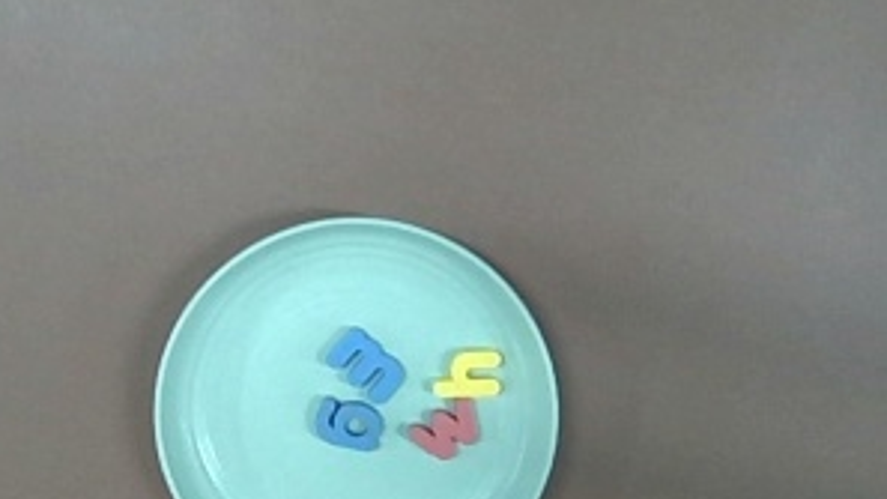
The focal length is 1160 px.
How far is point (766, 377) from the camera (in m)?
0.595
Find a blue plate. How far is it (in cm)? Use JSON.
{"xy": [356, 488], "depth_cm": 60.0}
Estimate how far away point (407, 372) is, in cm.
59.0
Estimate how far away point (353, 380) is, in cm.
58.8
